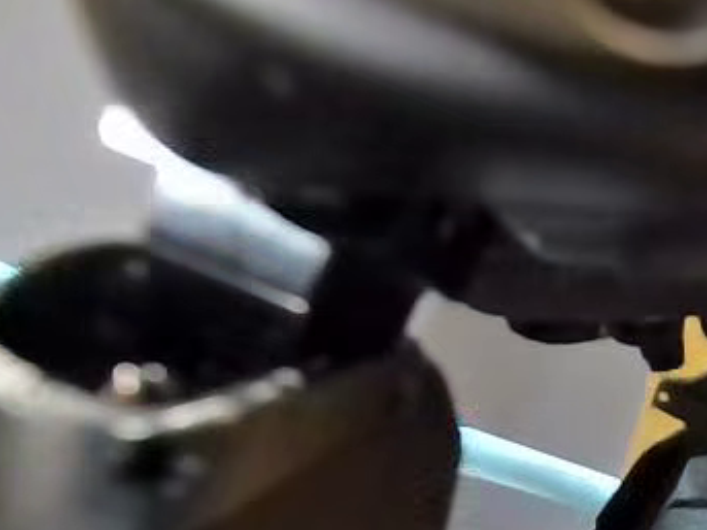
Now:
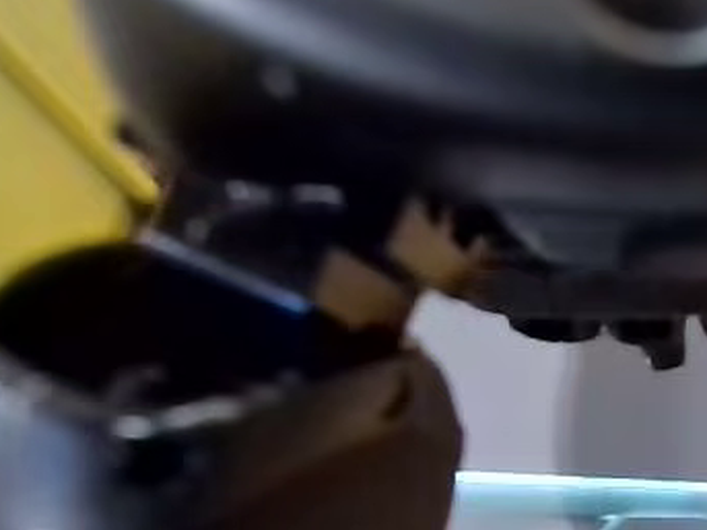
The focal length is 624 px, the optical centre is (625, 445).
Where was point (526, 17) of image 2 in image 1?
moved
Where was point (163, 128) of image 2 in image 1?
on the gripper
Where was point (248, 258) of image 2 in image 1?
moved
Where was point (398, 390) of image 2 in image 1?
on the gripper
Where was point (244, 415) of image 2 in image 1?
on the gripper
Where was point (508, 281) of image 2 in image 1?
on the gripper
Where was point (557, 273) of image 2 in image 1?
on the gripper
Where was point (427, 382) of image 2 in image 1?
on the gripper
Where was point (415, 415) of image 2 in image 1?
on the gripper
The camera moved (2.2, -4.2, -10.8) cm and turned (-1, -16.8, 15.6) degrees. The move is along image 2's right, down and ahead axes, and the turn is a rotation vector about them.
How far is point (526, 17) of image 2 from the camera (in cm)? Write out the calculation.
Match in image 1: it moved, so can't triangulate
Depth by eye ~ 4.4 cm
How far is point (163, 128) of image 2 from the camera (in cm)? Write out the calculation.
Match in image 1: it moves with the camera, so can't triangulate
Depth by eye ~ 5.0 cm
